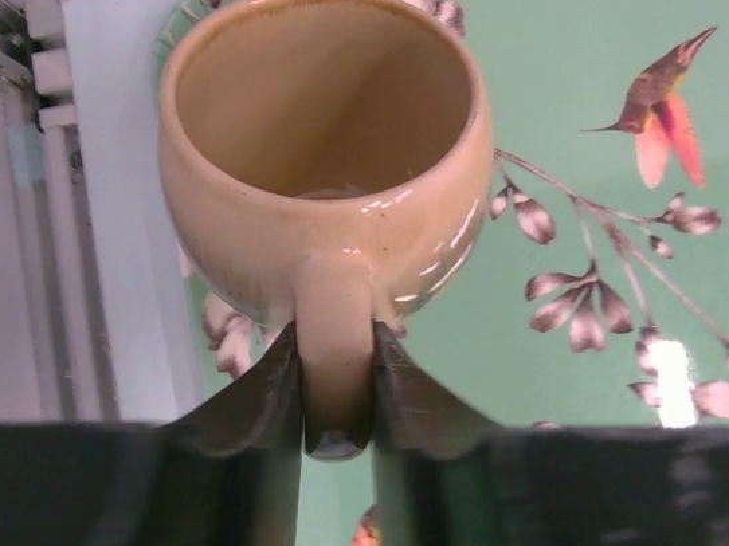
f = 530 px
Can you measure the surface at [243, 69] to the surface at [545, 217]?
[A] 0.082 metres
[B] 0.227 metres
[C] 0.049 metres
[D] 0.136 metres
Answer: D
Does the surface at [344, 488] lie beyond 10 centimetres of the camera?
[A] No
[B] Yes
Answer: B
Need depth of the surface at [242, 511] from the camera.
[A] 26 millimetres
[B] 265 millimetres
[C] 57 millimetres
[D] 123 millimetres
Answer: C
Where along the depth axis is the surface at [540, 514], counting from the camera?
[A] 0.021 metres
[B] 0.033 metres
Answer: B
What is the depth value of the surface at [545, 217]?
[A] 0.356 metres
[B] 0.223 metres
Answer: B
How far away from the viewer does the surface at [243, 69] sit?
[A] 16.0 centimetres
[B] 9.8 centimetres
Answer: A
